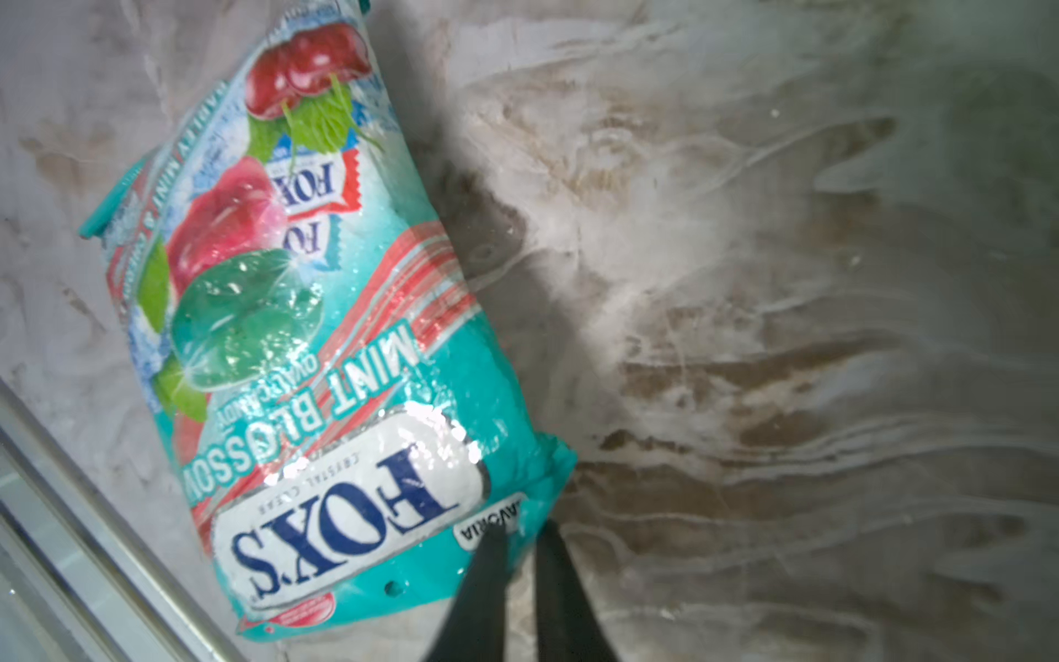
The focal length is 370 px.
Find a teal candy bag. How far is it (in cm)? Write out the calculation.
Pixel: (351, 439)
Endpoints: (197, 107), (434, 600)
Apparent size = sqrt((434 - 197)^2 + (600 - 107)^2) = 547 px
Actual size: about 13.6 cm
Distance from the camera = focal length * actual size / apparent size = 370 * 13.6 / 547 = 9.2 cm
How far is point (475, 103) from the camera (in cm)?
11.5
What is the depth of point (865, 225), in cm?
9.3
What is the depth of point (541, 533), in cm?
8.8
